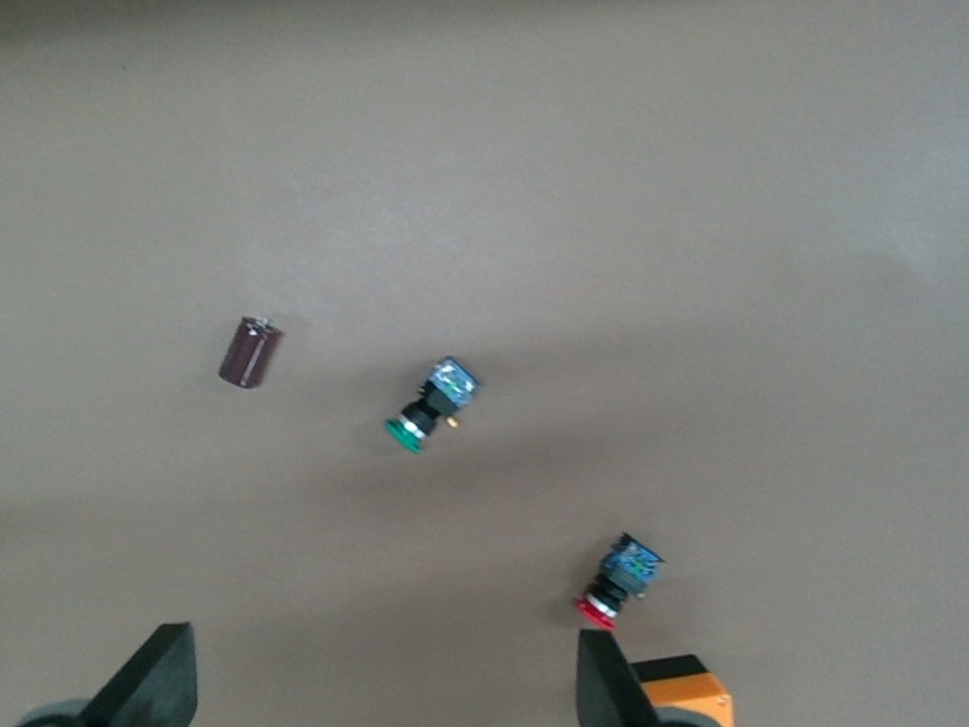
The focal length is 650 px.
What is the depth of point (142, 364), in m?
0.53
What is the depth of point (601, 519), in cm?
56.4
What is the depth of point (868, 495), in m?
0.57
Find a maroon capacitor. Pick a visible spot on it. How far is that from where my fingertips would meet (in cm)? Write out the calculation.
Where the fingertips would meet: pixel (392, 641), depth ~ 16.4 cm
Maroon capacitor: pixel (256, 339), depth ~ 50.7 cm
Ahead = object depth - fingertip depth = 50.7 - 16.4 = 34.3 cm
Right of the fingertips ~ -12.8 cm
Down from the fingertips ~ -11.1 cm
Distance = sqrt(ahead**2 + right**2 + down**2) = sqrt(34.3**2 + (-12.8)**2 + (-11.1)**2) = 38.3 cm
